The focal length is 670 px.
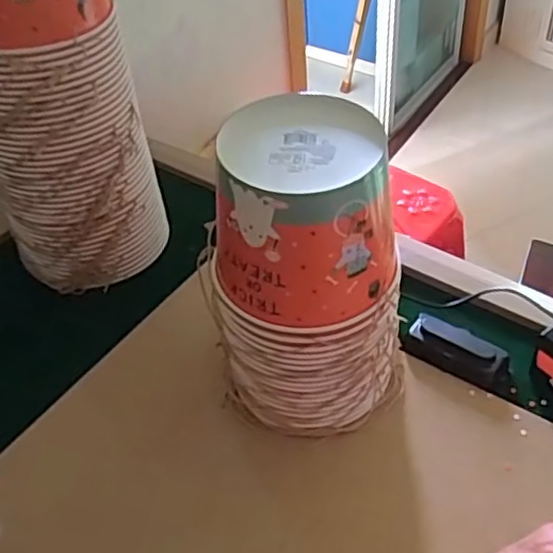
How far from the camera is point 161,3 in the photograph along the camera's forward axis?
44.04 inches

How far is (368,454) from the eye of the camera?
63.4cm

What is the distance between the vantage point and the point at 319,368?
586mm

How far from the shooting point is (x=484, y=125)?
218.0cm

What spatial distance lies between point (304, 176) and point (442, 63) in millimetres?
2209

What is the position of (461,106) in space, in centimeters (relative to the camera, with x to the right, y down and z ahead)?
(65.4, -60.2, 224.7)

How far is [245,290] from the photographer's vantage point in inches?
21.53

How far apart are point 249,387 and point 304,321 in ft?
0.380

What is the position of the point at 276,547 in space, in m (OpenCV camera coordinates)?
(0.003, 0.226, 0.596)

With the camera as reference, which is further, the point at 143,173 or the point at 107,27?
the point at 143,173

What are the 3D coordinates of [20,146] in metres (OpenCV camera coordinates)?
(-0.243, -0.128, 0.671)

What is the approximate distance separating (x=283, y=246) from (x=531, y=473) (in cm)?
32.5

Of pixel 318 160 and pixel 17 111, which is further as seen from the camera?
pixel 17 111

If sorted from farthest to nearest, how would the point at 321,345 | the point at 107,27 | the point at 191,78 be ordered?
the point at 191,78
the point at 107,27
the point at 321,345

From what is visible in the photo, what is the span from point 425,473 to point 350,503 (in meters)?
0.074

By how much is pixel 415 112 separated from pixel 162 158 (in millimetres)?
1623

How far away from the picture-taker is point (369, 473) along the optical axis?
626 millimetres

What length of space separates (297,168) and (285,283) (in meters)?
0.089

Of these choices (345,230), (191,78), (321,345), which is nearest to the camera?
(345,230)

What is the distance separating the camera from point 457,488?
2.003 ft

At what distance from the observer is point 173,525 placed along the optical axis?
1.985 ft

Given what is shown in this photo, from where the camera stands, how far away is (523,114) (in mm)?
2216

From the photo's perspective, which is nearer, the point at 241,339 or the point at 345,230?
the point at 345,230
